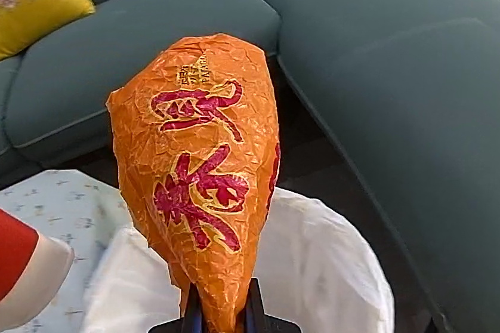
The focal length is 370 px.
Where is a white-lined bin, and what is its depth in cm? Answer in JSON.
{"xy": [348, 256], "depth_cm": 30.1}
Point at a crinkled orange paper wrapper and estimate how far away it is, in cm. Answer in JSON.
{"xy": [202, 166], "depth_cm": 11.7}
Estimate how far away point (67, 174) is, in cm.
46.9
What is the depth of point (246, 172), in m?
0.120
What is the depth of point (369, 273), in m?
0.282
